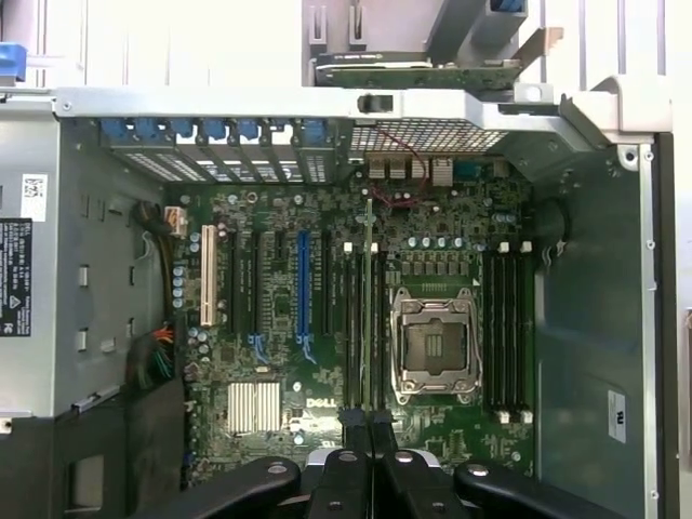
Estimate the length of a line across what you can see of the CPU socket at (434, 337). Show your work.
True span ≈ 8.4 cm
Endpoints: (434, 299), (436, 394)
Apparent span = √((436 - 434)² + (394 - 299)²) = 95 px
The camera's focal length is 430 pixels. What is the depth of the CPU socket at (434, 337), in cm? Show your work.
Depth = focal length · true span / apparent span = 430 · 8.4 / 95 = 38.0 cm
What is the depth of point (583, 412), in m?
0.309
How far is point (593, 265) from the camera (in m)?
0.296
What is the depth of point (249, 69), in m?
0.401
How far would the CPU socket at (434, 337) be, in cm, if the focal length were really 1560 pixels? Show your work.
Depth = focal length · true span / apparent span = 1560 · 8.4 / 95 = 137.9 cm
